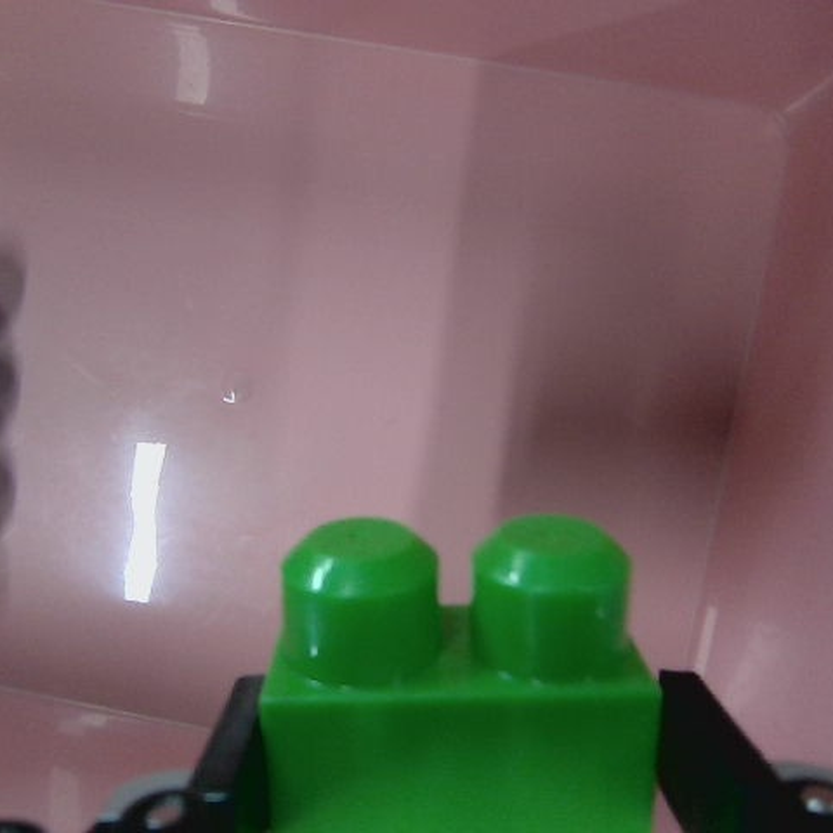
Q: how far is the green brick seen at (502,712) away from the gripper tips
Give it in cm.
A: approx. 3.0 cm
